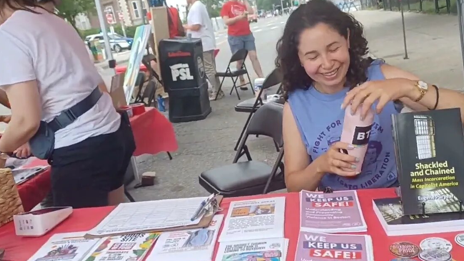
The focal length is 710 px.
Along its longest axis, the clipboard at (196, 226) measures 33cm.
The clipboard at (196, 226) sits 163cm from the camera.
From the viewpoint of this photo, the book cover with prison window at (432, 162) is 147cm away.
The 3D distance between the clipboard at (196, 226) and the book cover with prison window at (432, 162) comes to 55cm.
